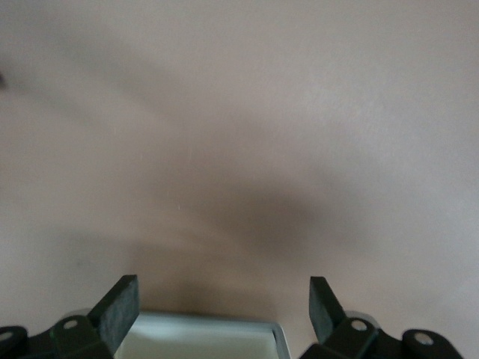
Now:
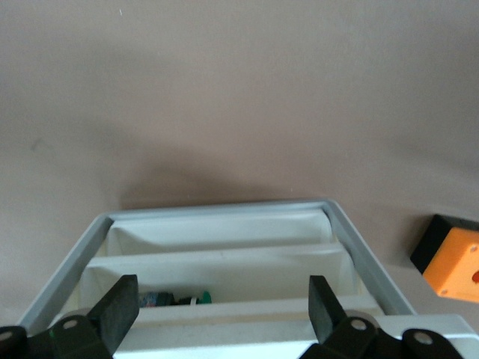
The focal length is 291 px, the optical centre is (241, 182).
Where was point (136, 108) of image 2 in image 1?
[167, 255]
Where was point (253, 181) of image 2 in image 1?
[231, 305]
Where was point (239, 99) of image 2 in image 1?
[237, 263]
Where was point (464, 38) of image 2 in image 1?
[373, 258]
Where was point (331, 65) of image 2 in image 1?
[299, 257]
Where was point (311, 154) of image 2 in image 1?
[273, 297]
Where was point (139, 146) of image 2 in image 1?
[160, 276]
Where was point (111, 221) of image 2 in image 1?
hidden
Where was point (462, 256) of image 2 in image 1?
out of view
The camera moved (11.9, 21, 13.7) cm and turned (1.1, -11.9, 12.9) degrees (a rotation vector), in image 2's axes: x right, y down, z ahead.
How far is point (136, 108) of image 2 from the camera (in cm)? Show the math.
Match in image 1: (167, 255)
Lens distortion: small
Without the rotation = (167, 255) rotated by (-1.1, 11.9, -12.9) degrees = (246, 267)
Disparity in y = 267 - 108 = 159 px
Pixels from centre = 267 - 182 = 85 px
Depth = (focal length * move down - pixels from centre * move ahead) / disparity = (291 * 21 - 85 * 13.7) / 159 = (6111 - 1164.5) / 159 = 4946.5 / 159 = 31.1 cm
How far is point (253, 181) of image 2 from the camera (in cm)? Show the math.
Match in image 1: (231, 305)
Lens distortion: small
Without the rotation = (231, 305) rotated by (-1.1, 11.9, -12.9) degrees = (321, 307)
Disparity in y = 307 - 181 = 126 px
Pixels from centre = 307 - 182 = 125 px
Depth = (focal length * move down - pixels from centre * move ahead) / disparity = (291 * 21 - 125 * 13.7) / 126 = (6111 - 1712.5) / 126 = 4398.5 / 126 = 34.9 cm
